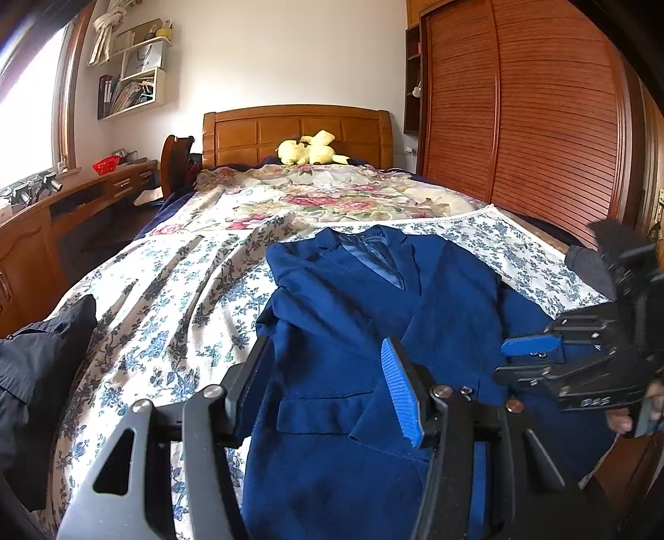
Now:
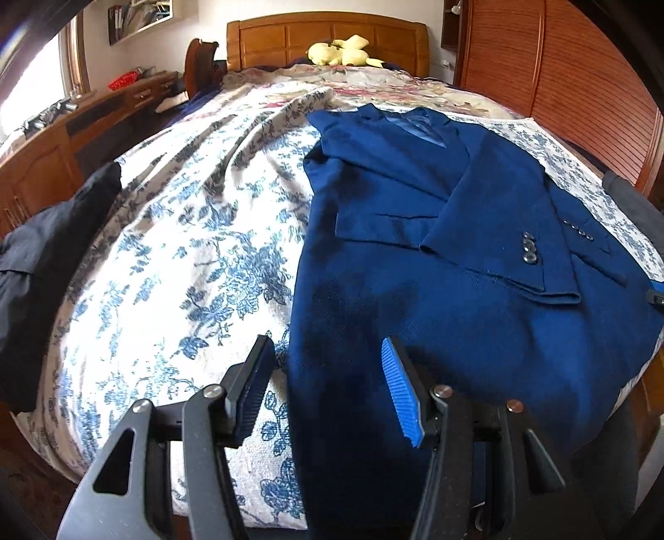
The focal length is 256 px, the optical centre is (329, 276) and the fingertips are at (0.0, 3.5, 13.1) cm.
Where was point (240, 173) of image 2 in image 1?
[200, 332]
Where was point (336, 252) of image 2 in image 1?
[276, 450]
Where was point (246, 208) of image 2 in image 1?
[206, 377]
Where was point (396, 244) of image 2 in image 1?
[329, 433]
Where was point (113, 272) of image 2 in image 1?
[101, 426]
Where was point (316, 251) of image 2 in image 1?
[260, 450]
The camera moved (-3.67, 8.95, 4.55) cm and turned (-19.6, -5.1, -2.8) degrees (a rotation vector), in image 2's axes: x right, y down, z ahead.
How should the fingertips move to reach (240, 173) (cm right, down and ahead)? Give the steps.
Match in image 1: (200, 332)
Lens distortion: too large to triangulate
Depth: about 30.1 cm
Right of the camera: about -11.7 cm
Down from the camera: about -13.5 cm
From the fingertips = (right, down, depth) - fingertips = (-11.7, -13.5, 30.1) - (0.0, 3.5, 13.1) = (-11.7, -17.0, 17.0) cm
Between the fingers? no
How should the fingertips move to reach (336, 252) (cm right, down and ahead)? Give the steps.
Match in image 1: (276, 450)
Lens distortion: too large to triangulate
Depth: about 17.0 cm
Right of the camera = (x - centre x) * depth / focal length = (336 - 329) * 17.0 / 256 = 0.5 cm
Down from the camera = (y - centre y) * depth / focal length = (252 - 276) * 17.0 / 256 = -1.6 cm
From the fingertips = (right, down, depth) - fingertips = (0.5, -1.6, 17.0) - (0.0, 3.5, 13.1) = (0.5, -5.1, 3.9) cm
Between the fingers? no
